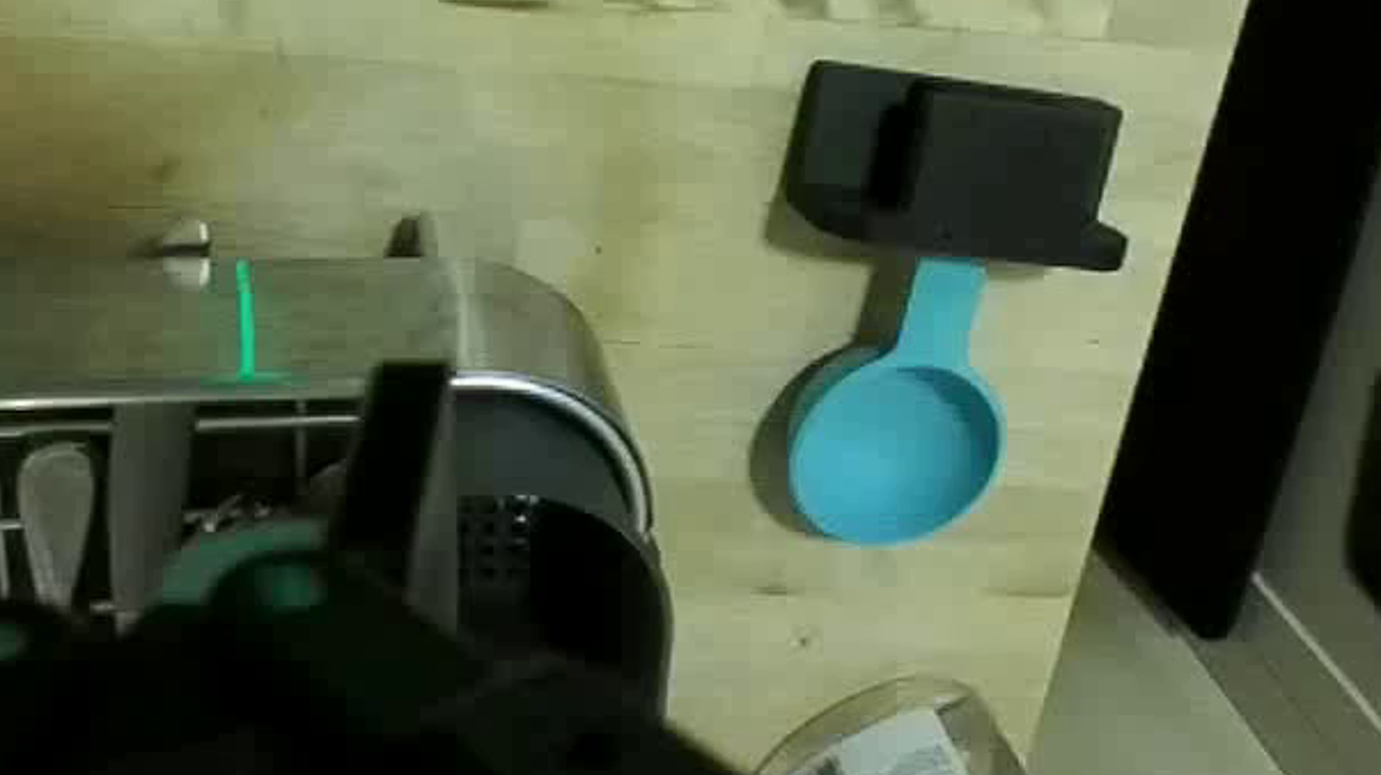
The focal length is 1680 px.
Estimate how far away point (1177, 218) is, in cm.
55.6
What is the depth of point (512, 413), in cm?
40.3
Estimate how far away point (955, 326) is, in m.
0.523
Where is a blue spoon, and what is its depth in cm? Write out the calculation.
Pixel: (898, 418)
Endpoints: (794, 415), (990, 389)
Apparent size = √((990 - 794)² + (415 - 389)²) = 198 px
Physical size ≈ 6.3 cm
Distance from the camera = focal length · physical size / apparent size = 1680 · 6.3 / 198 = 53.5 cm
